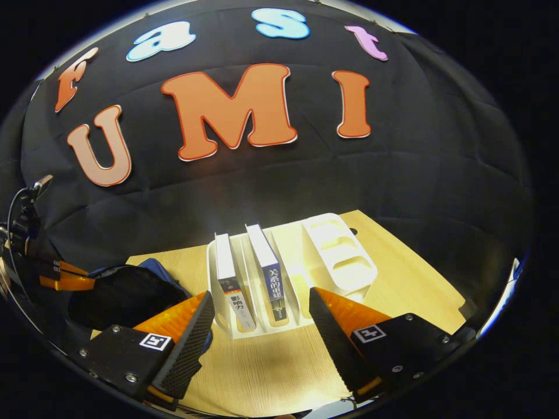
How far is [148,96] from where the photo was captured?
0.773ft

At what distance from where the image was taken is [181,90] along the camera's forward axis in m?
0.245

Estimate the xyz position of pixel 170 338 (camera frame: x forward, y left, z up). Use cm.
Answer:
(5.5, 4.7, -6.9)

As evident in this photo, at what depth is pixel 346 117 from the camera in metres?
0.352

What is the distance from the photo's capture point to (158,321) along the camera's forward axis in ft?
0.234

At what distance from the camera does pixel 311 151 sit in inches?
15.37

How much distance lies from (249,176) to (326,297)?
1.113 feet

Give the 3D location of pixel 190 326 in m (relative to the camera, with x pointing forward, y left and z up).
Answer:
(0.075, 0.046, -0.074)

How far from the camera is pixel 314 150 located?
389 mm

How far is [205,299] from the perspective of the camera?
11.0cm

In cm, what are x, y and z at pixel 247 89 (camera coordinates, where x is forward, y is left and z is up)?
(27.9, 5.0, 25.6)

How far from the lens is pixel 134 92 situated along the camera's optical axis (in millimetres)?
207

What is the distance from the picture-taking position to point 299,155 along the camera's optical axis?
1.283 ft

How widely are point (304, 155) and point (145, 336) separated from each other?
1.362 feet
